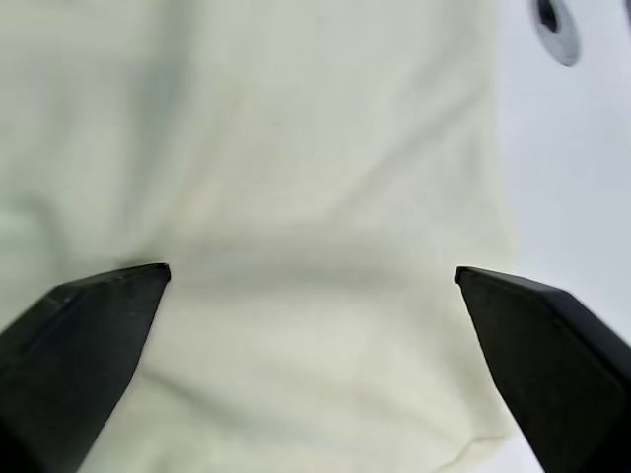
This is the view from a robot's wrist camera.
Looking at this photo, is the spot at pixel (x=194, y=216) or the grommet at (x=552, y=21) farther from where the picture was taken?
grommet at (x=552, y=21)

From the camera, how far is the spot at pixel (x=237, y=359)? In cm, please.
10

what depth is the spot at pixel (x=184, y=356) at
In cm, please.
10

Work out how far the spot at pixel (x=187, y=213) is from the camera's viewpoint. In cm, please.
10

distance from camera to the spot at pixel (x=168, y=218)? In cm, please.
10

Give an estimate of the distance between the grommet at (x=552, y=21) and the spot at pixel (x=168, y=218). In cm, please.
29

